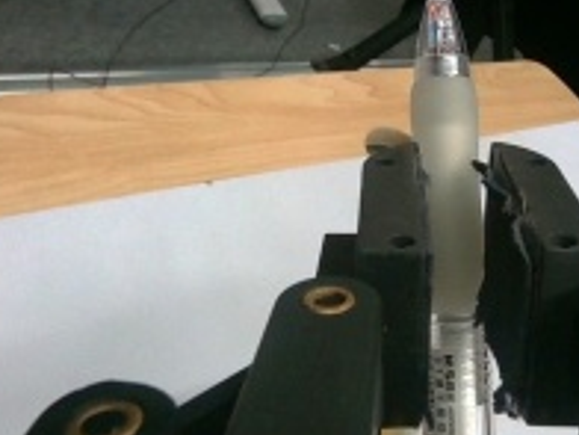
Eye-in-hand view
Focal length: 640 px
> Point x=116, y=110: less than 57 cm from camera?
Yes.
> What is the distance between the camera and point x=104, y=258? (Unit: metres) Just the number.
0.298
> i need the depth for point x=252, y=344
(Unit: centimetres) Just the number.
29.1
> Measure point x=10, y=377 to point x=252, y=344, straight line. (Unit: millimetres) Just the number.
92
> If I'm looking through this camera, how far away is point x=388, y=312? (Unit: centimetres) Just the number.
7.7
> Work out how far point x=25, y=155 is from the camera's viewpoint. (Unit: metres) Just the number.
0.347
